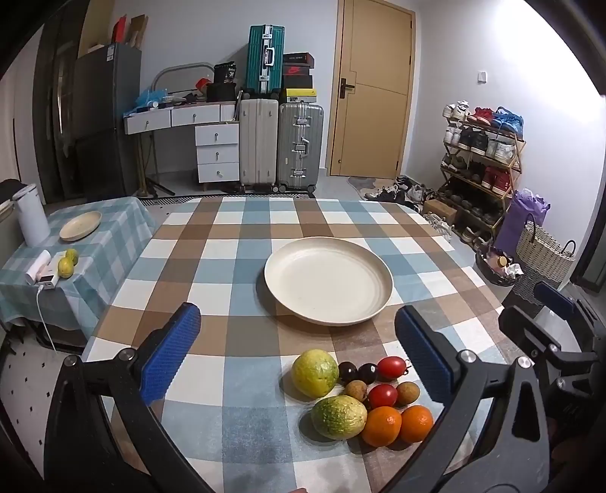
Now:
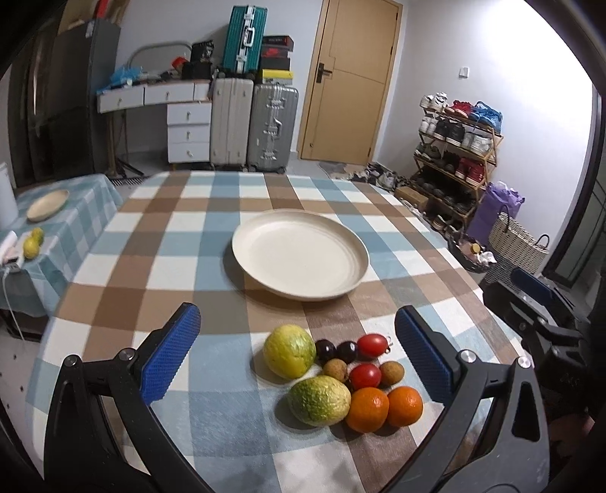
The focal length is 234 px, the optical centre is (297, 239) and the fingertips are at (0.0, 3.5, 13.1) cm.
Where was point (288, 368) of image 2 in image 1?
[313, 388]
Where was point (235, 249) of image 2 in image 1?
[266, 277]
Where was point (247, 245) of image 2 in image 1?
[278, 273]
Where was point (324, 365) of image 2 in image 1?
[346, 385]
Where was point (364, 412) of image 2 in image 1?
[378, 428]
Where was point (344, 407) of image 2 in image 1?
[360, 423]
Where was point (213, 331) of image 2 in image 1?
[246, 354]
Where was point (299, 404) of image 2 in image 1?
[320, 420]
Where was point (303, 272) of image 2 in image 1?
[331, 298]
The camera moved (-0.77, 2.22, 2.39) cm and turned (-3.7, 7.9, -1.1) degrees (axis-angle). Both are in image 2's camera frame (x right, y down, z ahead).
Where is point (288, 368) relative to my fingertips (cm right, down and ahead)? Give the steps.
In image 1: (313, 388)
Lens distortion: too large to triangulate
Depth by eye ≈ 20.0 cm
Right of the camera ≈ -0.9 cm
Down from the camera ≈ 12.4 cm
Offset = (right, down, depth) - fingertips = (-0.9, 12.4, 20.0) - (0.0, 3.5, 13.1) = (-0.9, 8.9, 6.9) cm
Between the fingers? no
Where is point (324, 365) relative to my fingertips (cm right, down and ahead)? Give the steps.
In image 1: (346, 385)
Lens distortion: too large to triangulate
Depth by eye ≈ 22.8 cm
Right of the camera ≈ 3.0 cm
Down from the camera ≈ 13.8 cm
Offset = (right, down, depth) - fingertips = (3.0, 13.8, 22.8) - (0.0, 3.5, 13.1) = (3.0, 10.3, 9.7) cm
Between the fingers? no
